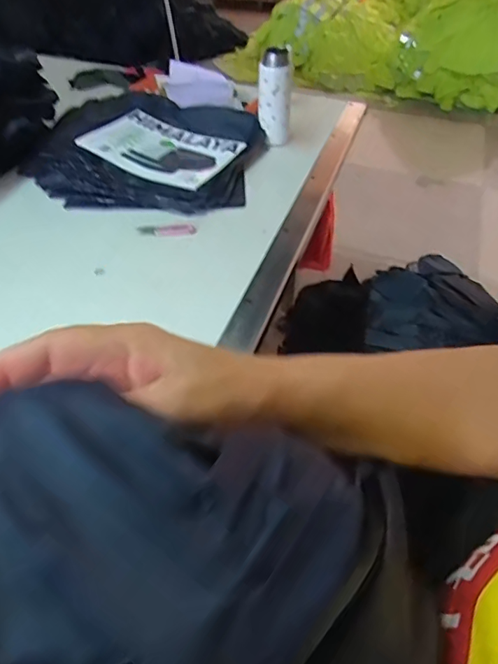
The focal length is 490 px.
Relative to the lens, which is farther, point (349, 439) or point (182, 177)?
point (182, 177)

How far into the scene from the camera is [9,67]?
3.072 ft

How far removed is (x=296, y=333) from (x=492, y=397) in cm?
95.5

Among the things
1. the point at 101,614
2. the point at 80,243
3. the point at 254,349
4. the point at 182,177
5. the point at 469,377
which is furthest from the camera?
the point at 182,177

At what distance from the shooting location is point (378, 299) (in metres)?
1.125

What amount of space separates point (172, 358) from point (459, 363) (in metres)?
0.187

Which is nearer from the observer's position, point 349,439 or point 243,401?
point 243,401

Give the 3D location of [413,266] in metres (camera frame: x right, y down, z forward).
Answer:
(0.410, -0.163, 1.216)

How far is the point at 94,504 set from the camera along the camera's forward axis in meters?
0.140

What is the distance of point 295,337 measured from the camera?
1242 millimetres

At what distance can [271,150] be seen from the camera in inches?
42.22

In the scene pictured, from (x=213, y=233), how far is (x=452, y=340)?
551 millimetres

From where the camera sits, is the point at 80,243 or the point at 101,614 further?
the point at 80,243

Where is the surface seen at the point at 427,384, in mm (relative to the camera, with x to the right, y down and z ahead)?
(105, 31, 289)

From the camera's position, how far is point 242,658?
12.6 cm

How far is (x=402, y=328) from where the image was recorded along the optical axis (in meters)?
1.067

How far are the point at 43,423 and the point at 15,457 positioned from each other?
1.3cm

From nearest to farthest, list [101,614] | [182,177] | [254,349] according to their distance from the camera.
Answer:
1. [101,614]
2. [254,349]
3. [182,177]

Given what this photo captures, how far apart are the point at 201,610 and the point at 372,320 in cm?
103.1

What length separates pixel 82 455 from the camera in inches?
5.88

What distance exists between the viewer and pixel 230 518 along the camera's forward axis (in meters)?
0.150

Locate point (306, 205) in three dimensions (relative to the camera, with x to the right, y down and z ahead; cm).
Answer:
(13.7, -30.1, 116.0)

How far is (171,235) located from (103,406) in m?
0.737
